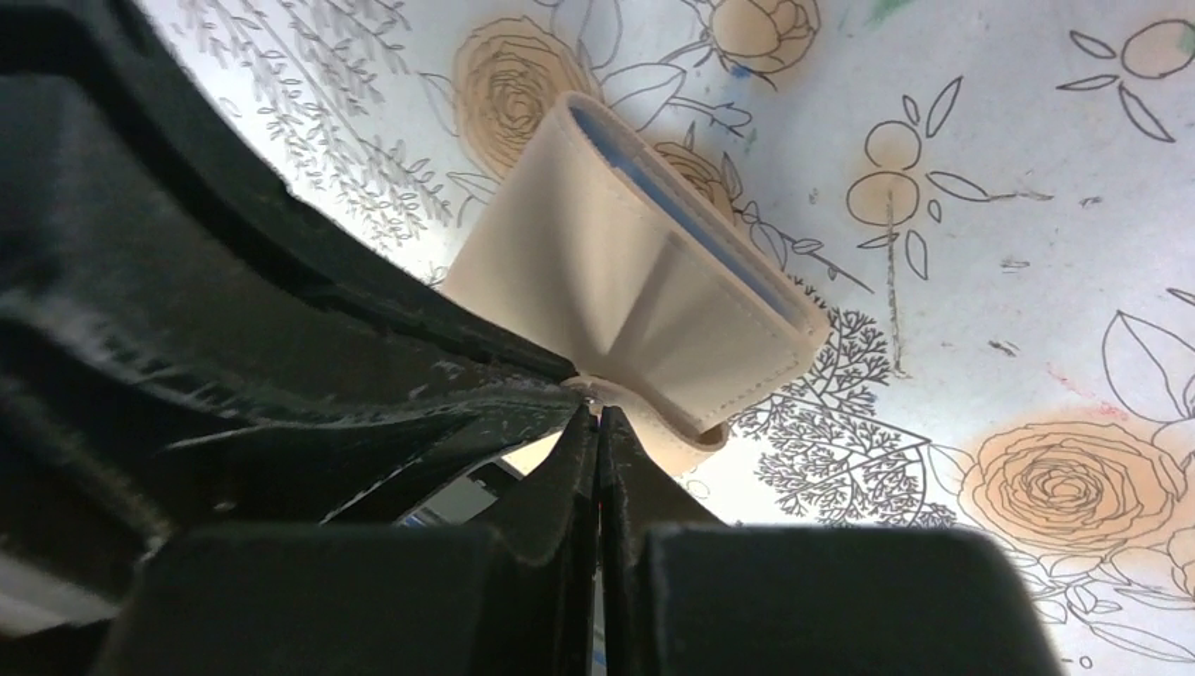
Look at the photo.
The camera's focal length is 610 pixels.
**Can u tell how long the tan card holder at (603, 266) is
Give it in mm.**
74 mm.

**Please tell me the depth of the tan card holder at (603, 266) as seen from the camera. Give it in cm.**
13 cm.

